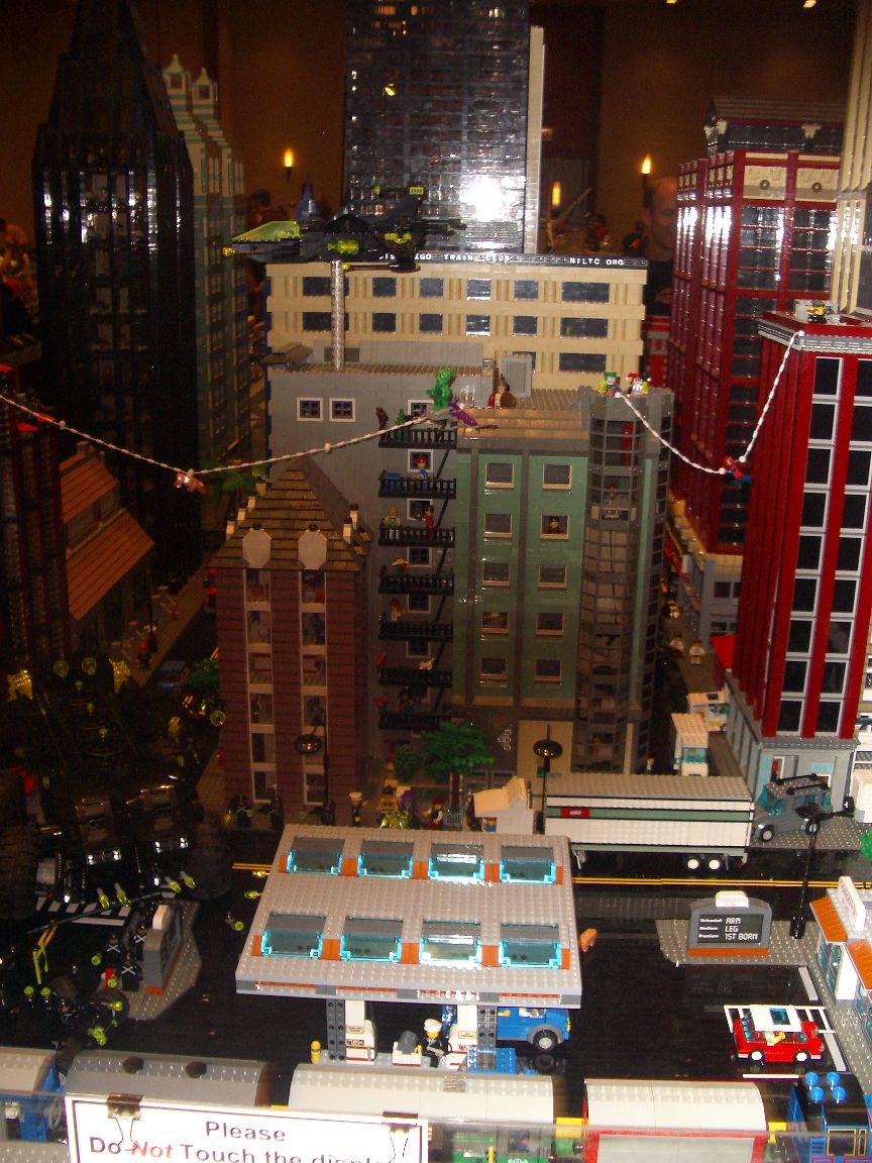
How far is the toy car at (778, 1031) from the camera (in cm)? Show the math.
Opposite edges: (732, 1034), (822, 1034)
True size: about 8.3 cm
Size in pixels = 822 - 732 = 90 px
Focal length: about 1180 px
Distance from the camera = focal length * true size / size in pixels = 1180 * 8.3 / 90 = 108.8 cm
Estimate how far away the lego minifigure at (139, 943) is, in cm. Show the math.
Opposite edges: (144, 922), (137, 960)
True size: about 3.9 cm
Size in pixels = sqrt((144 - 137)^2 + (960 - 922)^2) = 39 px
Distance from the camera = focal length * true size / size in pixels = 1180 * 3.9 / 39 = 118.0 cm
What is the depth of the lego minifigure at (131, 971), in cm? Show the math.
Opposite edges: (131, 951), (131, 992)
True size: about 4.0 cm
Size in pixels = 992 - 951 = 41 px
Distance from the camera = focal length * true size / size in pixels = 1180 * 4.0 / 41 = 115.1 cm
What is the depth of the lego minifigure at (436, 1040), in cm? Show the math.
Opposite edges: (436, 1019), (437, 1067)
True size: about 4.3 cm
Size in pixels = sqrt((437 - 436)^2 + (1067 - 1019)^2) = 48 px
Distance from the camera = focal length * true size / size in pixels = 1180 * 4.3 / 48 = 105.7 cm
